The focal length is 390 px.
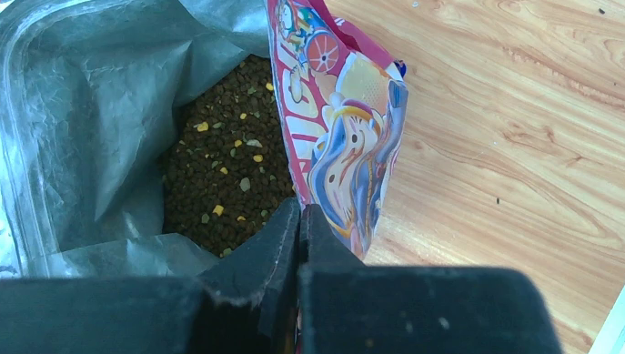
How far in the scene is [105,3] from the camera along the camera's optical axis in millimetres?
175

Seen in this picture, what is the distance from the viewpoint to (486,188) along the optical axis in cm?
42.7

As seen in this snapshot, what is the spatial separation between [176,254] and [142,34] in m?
0.135

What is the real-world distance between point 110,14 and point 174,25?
3.9 centimetres

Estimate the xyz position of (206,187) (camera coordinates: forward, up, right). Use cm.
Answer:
(34.4, -0.8, -9.3)

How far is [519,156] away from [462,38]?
0.468 ft

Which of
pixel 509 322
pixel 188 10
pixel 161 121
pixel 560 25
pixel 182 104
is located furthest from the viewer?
pixel 560 25

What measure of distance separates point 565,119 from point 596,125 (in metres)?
0.032

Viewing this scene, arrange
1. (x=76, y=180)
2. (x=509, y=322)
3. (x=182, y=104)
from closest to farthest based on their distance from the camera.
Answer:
(x=509, y=322), (x=76, y=180), (x=182, y=104)

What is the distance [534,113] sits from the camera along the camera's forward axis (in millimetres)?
416

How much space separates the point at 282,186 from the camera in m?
0.346

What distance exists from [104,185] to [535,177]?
41.2 centimetres

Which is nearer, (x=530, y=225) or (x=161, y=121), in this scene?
(x=161, y=121)

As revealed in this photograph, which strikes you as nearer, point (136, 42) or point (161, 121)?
point (136, 42)

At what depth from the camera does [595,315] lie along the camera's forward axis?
0.421m

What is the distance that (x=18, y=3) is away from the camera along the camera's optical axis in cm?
16.5

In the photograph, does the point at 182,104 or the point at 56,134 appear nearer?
the point at 56,134

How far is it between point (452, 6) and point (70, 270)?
16.72 inches

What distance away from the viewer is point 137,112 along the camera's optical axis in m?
0.252

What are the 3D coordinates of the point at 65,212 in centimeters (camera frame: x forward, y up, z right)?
(20.7, -1.9, -13.0)

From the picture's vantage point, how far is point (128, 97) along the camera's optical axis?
0.804 feet

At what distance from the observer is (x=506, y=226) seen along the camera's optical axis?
0.427 m

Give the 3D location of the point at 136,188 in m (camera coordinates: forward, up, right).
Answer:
(0.293, -0.009, -0.131)
